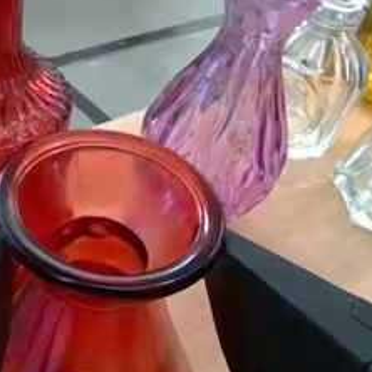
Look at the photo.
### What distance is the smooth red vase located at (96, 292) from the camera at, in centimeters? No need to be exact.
9 centimeters

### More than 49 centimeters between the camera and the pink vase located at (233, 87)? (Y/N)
N

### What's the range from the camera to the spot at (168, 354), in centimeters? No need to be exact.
11 centimeters

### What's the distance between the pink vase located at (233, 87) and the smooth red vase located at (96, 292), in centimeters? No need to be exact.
13 centimeters

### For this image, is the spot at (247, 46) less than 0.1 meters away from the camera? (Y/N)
N

